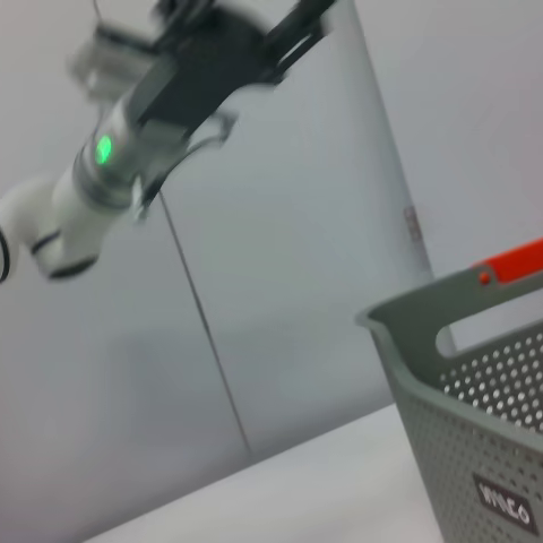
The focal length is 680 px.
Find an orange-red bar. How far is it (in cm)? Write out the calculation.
Position in the image: (536, 256)
Edge pixels: (531, 242), (542, 270)
Apparent size = √((542 − 531)² + (270 − 242)²) = 30 px
Actual size ≈ 2.5 cm
Distance from the camera = focal length × actual size / apparent size = 680 × 2.5 / 30 = 56.7 cm
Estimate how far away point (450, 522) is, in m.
0.483
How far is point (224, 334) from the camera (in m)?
0.844
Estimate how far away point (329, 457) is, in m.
0.766
